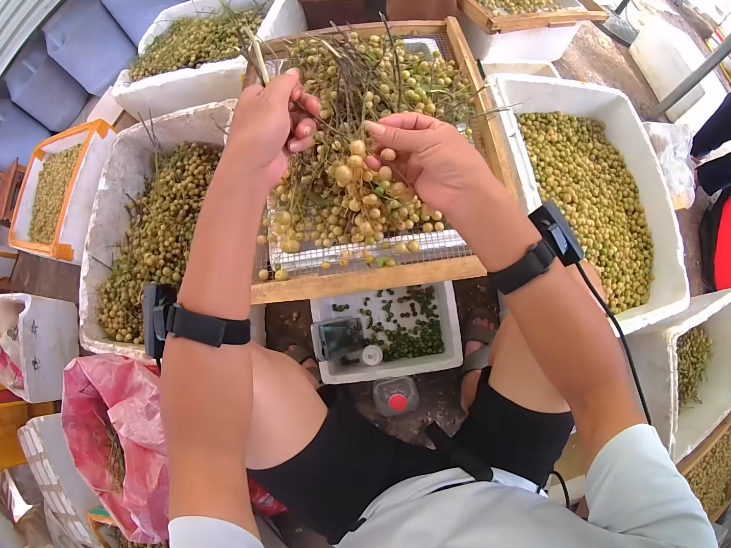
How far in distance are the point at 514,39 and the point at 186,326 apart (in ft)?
3.37

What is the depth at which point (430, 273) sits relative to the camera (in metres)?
0.44

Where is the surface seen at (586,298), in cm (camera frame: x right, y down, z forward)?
(20.4, 2.4, 23.7)

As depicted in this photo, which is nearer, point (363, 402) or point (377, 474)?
point (377, 474)

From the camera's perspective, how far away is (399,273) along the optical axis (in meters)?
0.45

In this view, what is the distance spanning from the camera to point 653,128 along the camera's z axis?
0.49m

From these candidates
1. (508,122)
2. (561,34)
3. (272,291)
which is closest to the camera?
(272,291)

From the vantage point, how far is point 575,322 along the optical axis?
9.14 inches

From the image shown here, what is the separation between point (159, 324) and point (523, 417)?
0.51m

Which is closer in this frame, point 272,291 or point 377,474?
point 377,474

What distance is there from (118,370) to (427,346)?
0.66 meters

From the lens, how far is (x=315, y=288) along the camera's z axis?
450mm

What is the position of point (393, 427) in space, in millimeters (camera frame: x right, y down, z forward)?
(67, 388, 723)

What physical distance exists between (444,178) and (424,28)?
0.53 meters

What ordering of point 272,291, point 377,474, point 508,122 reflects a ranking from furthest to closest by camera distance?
point 508,122
point 272,291
point 377,474

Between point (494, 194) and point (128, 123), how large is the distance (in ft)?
3.68

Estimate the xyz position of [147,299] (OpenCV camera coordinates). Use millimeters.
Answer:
(-193, 24, 228)

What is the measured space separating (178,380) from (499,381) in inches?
14.86

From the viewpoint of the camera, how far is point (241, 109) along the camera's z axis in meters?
0.23

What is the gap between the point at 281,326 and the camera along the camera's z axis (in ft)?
2.53

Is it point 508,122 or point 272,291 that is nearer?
point 272,291

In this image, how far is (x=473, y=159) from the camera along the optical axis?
0.814 feet

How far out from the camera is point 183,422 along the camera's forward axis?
0.20 metres
